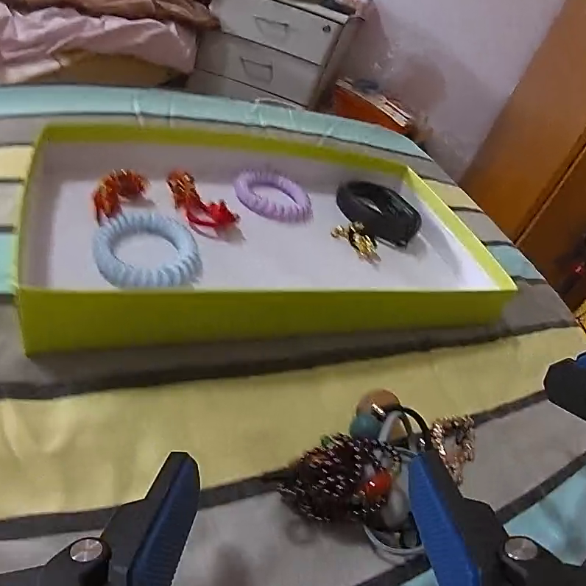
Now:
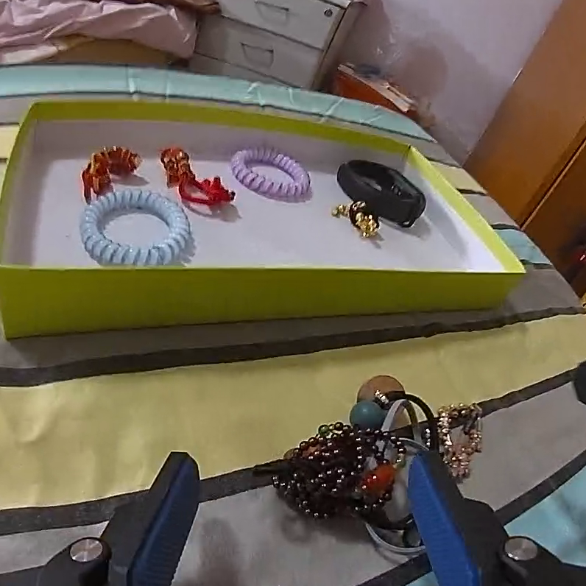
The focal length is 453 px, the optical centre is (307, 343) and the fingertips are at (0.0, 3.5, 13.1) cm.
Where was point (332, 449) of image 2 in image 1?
[333, 458]
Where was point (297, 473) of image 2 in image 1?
[300, 480]
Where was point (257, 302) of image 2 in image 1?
[262, 322]
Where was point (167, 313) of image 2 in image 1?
[177, 331]
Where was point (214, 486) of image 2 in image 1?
[223, 493]
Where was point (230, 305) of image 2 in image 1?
[236, 324]
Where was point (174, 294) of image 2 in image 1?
[184, 313]
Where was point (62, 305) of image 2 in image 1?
[79, 324]
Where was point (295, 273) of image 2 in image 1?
[298, 296]
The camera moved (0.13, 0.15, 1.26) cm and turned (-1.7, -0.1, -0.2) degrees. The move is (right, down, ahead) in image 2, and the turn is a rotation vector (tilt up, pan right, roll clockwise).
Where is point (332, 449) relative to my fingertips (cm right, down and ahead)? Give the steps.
Match in image 1: (333, 458)
Lens distortion: small
Without the rotation = (333, 458) rotated by (1.7, 0.1, 0.2) degrees = (333, 444)
Shift in y = 444 - 449 = -5 px, too small to triangulate
Depth ~ 14.5 cm
Right of the camera = (x - centre x) * depth / focal length = (332 - 307) * 14.5 / 453 = 0.8 cm
Down from the camera = (y - centre y) * depth / focal length = (449 - 343) * 14.5 / 453 = 3.4 cm
Offset = (right, down, depth) - fingertips = (0.8, 3.4, 14.5) - (0.0, 3.5, 13.1) = (0.8, -0.1, 1.4) cm
Would the fingertips close on that exact spot? maybe
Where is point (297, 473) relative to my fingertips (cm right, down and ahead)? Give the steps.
Match in image 1: (300, 480)
Lens distortion: small
Without the rotation = (300, 480) rotated by (1.7, 0.1, 0.2) degrees = (300, 465)
Shift in y = 465 - 473 = -8 px, too small to triangulate
Depth ~ 14.1 cm
Right of the camera ~ -0.3 cm
Down from the camera ~ 4.2 cm
Offset = (right, down, depth) - fingertips = (-0.3, 4.2, 14.1) - (0.0, 3.5, 13.1) = (-0.3, 0.7, 1.0) cm
Would the fingertips close on that exact spot? maybe
